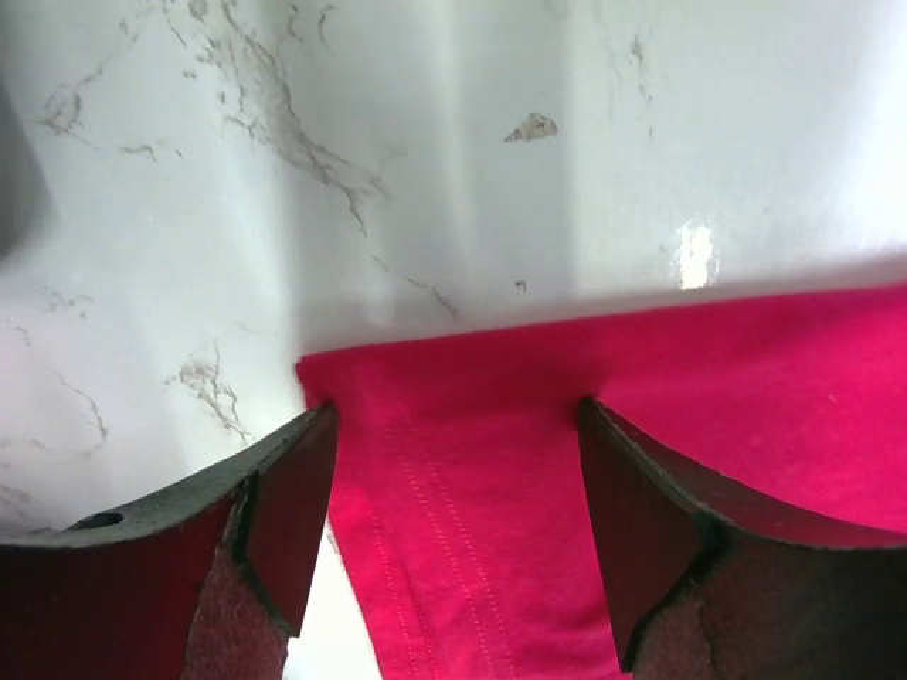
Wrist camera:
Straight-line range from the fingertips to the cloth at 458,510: 4 centimetres.
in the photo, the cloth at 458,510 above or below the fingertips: Below.
